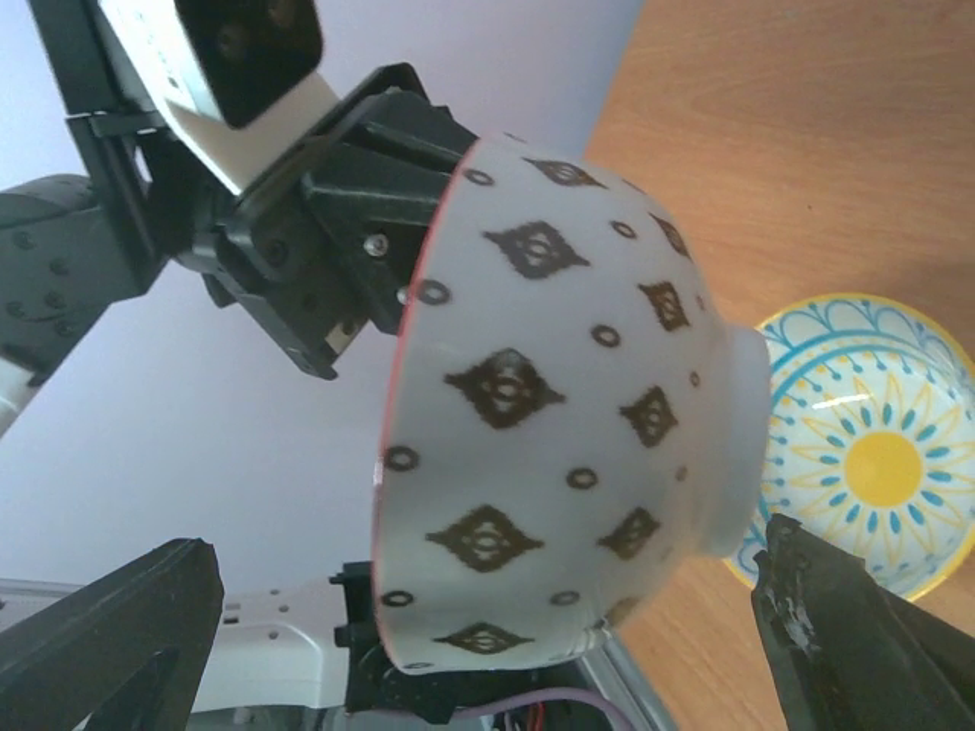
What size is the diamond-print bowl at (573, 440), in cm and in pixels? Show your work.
Real size ~ 8.7 cm
Opposite edges: (538, 665), (615, 176)
Apparent size = sqrt((615 - 538)**2 + (665 - 176)**2) = 495 px
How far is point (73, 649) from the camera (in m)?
0.063
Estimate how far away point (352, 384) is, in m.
0.655
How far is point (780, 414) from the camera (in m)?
0.280
